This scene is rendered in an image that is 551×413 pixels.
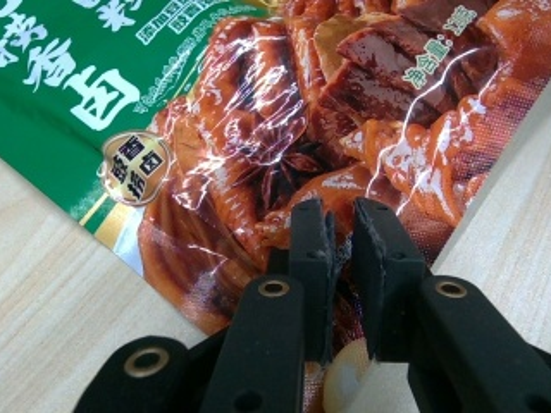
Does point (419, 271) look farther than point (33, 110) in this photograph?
No

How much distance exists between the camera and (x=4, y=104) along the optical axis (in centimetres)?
14.4

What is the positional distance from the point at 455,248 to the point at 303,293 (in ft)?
0.229

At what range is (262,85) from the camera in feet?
0.410

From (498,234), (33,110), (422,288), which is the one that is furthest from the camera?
(33,110)

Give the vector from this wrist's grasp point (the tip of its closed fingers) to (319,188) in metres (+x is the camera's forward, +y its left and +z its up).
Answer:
(0.003, 0.005, 0.013)

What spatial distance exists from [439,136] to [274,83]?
5.6cm

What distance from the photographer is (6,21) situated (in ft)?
0.521

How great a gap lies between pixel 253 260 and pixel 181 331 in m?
0.029

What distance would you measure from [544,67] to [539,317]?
3.18 inches

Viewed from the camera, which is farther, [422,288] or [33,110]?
[33,110]

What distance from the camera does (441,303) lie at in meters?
0.062

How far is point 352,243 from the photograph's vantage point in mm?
95

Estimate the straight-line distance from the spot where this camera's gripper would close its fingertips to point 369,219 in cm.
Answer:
2.9

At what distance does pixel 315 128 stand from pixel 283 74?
0.022m

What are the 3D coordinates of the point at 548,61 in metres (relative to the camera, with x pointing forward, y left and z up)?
(0.116, -0.091, 0.049)

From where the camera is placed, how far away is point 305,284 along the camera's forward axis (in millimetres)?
74

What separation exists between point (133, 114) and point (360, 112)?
0.076m

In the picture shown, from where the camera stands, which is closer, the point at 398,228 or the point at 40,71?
the point at 398,228

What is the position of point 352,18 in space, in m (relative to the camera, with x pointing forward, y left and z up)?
(0.129, -0.027, 0.066)

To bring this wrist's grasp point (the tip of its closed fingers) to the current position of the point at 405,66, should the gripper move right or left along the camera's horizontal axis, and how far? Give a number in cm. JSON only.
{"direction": "right", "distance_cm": 2.3}

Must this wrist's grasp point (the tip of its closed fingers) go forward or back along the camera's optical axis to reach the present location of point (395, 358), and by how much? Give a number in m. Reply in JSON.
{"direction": "back", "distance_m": 0.038}

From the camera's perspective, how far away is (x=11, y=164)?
13.6 cm

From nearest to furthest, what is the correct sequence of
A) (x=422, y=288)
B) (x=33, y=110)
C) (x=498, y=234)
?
1. (x=422, y=288)
2. (x=498, y=234)
3. (x=33, y=110)

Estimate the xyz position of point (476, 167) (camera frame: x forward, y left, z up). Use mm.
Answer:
(112, -63, 12)

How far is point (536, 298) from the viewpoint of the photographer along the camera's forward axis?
0.106 meters

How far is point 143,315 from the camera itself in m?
0.113
